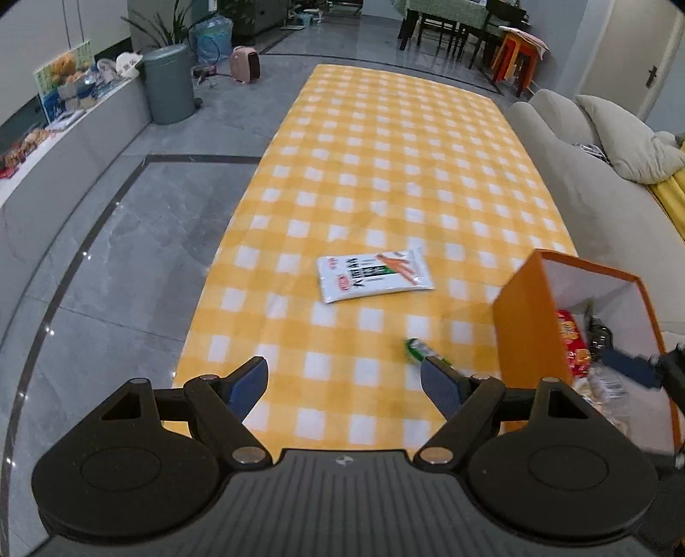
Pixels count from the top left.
Relative to the camera, the spot at pixel (232, 265) sits at a depth of 382mm.
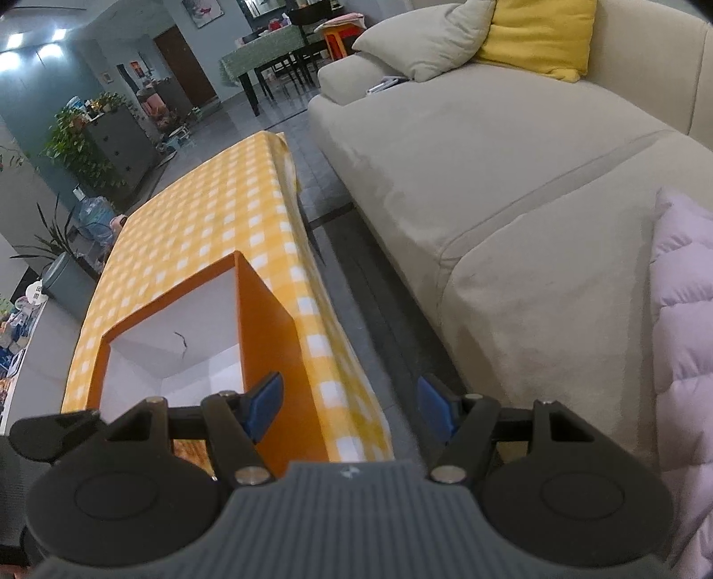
Relative to the camera, the spot at pixel (177, 50) sits at a depth of 3394mm.
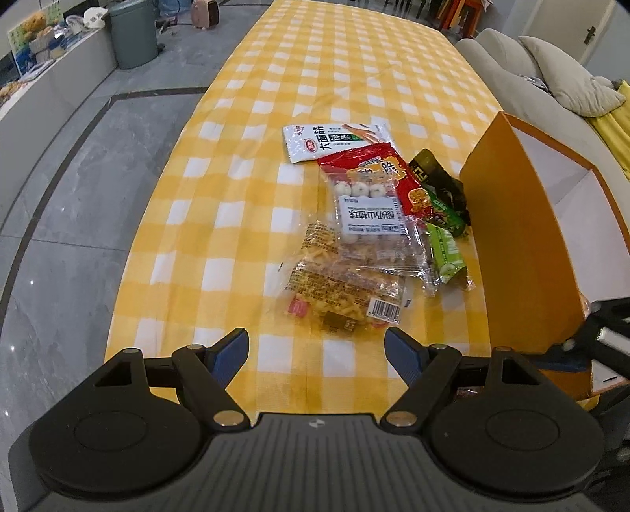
Relative to the camera, the spot at pixel (341, 68) sits at a depth of 440mm.
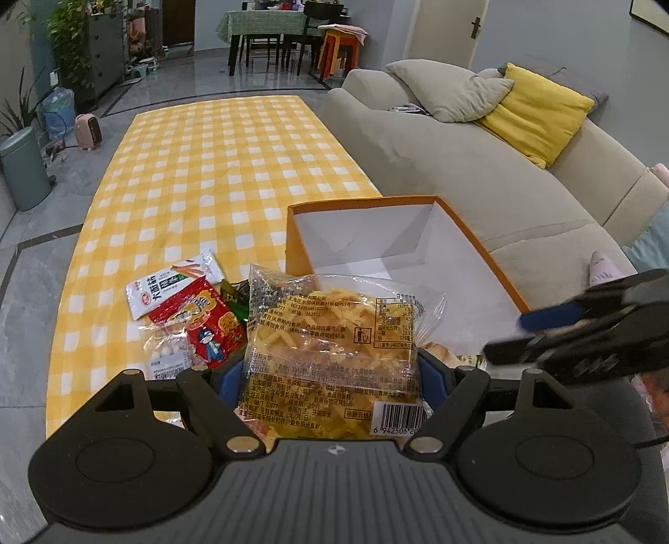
Relative to the camera, the spot at pixel (534, 242) sits at a depth of 603mm.
